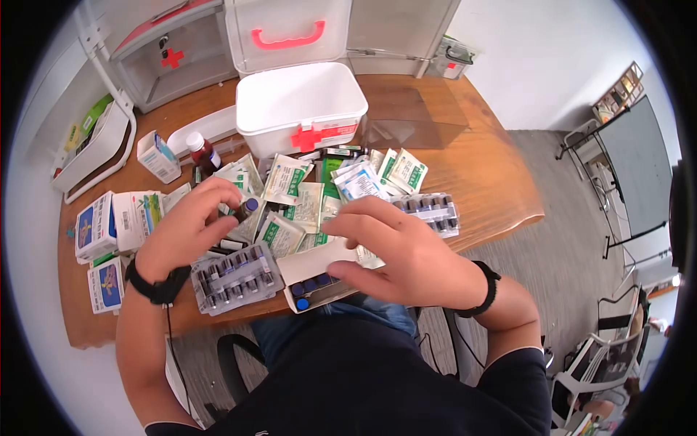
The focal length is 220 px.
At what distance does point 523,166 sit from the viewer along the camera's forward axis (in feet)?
1.66

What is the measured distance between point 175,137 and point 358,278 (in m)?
0.48

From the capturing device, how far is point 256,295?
297 millimetres

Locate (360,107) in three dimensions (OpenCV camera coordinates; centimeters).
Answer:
(2.0, -17.5, 32.5)

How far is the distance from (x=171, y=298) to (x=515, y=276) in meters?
1.59

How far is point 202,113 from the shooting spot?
1.269 feet

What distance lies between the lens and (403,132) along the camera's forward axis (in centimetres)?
43.8

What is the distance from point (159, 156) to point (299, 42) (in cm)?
33.8

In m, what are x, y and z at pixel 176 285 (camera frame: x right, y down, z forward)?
(-0.232, 0.093, 0.226)

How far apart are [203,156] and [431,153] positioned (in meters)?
0.46

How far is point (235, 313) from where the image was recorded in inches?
12.19

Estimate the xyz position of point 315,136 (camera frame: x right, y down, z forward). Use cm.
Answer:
(-5.2, -13.0, 34.1)

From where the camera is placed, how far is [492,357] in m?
0.22

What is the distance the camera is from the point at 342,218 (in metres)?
0.17

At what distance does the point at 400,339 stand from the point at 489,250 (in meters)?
1.09

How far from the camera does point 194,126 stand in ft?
1.18

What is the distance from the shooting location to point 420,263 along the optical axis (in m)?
0.16
